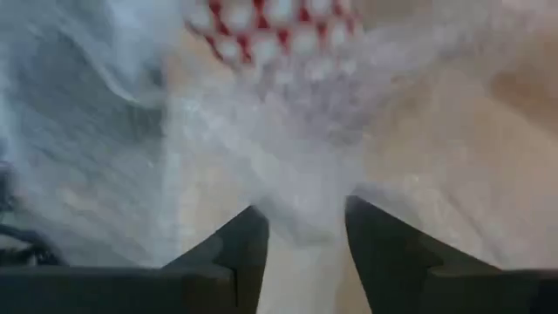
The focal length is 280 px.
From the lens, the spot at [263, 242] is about 0.087 m away.
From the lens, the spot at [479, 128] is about 0.150 m away.
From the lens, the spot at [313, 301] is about 0.152 m away.
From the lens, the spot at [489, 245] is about 0.125 m away.
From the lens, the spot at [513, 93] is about 0.149 m away.
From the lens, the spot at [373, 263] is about 0.081 m away.
